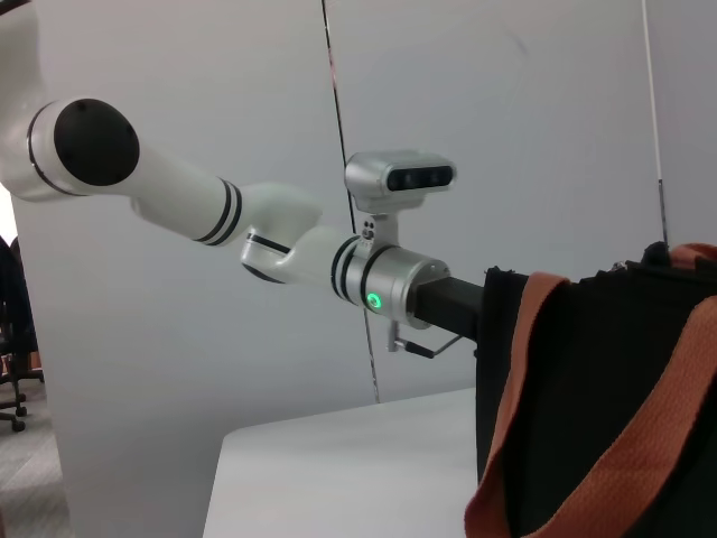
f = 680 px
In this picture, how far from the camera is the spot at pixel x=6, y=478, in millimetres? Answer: 2589 mm.
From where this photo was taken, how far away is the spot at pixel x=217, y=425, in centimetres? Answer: 86.9 cm.
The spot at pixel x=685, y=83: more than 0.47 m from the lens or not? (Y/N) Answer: Y.
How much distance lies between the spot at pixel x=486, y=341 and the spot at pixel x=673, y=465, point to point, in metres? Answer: 0.146 m.
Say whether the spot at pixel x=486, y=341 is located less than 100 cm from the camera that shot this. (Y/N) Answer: Y.
